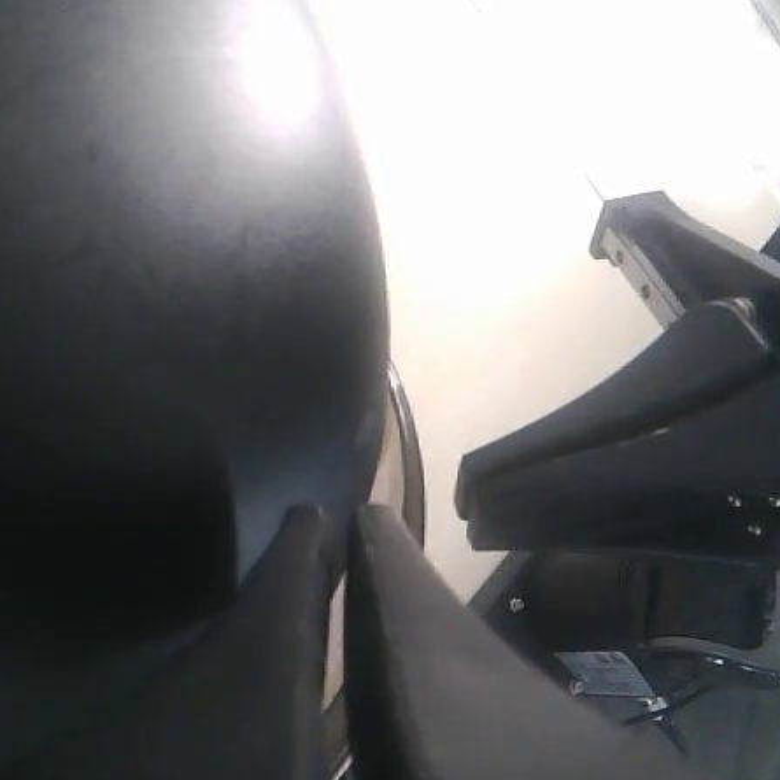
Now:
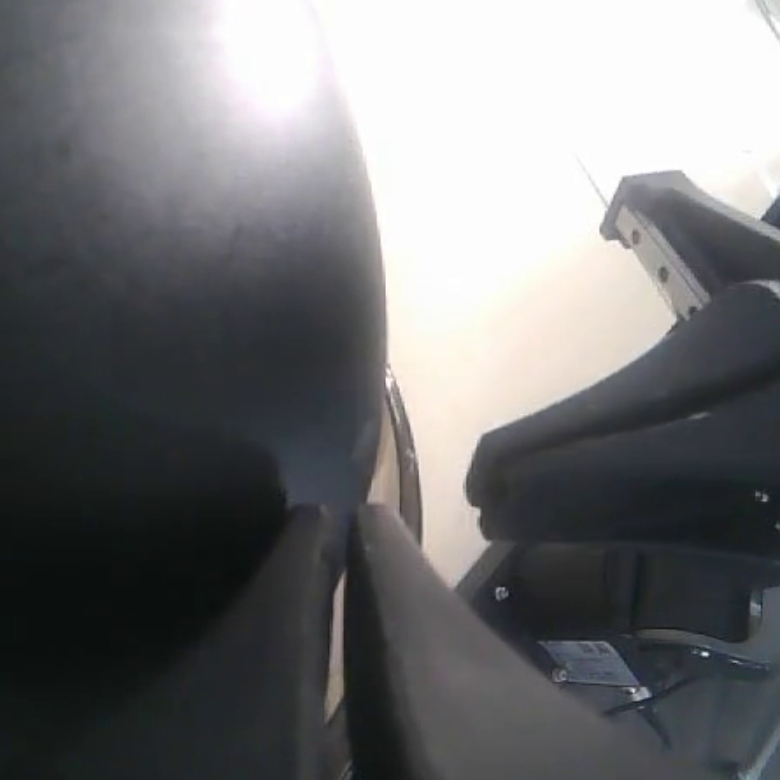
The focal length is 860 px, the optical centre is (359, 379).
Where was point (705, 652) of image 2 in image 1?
[719, 660]
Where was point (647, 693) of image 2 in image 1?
[663, 703]
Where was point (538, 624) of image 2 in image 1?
[554, 636]
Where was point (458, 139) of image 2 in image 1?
[469, 160]
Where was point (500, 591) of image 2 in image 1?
[515, 602]
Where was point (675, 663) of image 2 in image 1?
[690, 672]
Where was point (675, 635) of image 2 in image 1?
[688, 642]
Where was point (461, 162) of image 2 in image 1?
[473, 182]
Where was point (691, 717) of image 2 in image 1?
[716, 738]
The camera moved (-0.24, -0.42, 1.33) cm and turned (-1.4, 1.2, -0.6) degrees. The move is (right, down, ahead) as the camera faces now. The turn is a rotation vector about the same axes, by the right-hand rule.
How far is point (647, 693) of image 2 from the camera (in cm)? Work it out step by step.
Match in image 1: (663, 703)
Lens distortion: small
Corrected for the turn = (663, 703) rotated by (1.4, -1.2, 0.6) degrees = (637, 680)
Shift in y = 680 - 693 = -13 px
Pixels from centre = 680 - 379 = 301 px
Depth = (focal length * move down - pixels from centre * move ahead) / shift = (860 * (-0.42) - 301 * 1.33) / (-13) = (-361.2 - 400.33) / (-13) = -761.53 / (-13) = 58.6 cm
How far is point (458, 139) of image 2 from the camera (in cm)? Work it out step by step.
Match in image 1: (469, 160)
Lens distortion: small
Corrected for the turn = (469, 160) rotated by (1.4, -1.2, 0.6) degrees = (454, 139)
Shift in x = 454 - 458 = -4 px, too small to triangulate
Depth ≈ 73.0 cm
